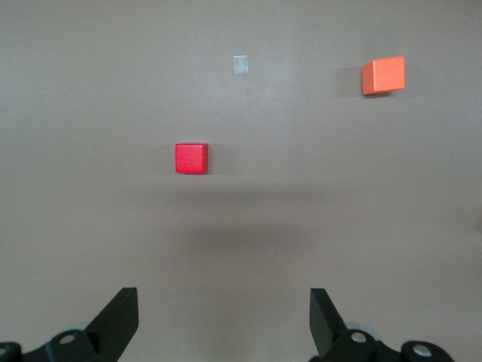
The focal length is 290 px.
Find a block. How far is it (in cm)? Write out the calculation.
Pixel: (384, 75)
Endpoints: (381, 58), (385, 92)
Size in the image = √((385 - 381)² + (92 - 58)²) = 34 px
Physical size ≈ 5.2 cm
Distance = focal length × physical size / size in the image = 290 × 5.2 / 34 = 44.4 cm
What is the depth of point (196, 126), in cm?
52.4
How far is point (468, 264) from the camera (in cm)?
56.5
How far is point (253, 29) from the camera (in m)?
0.492
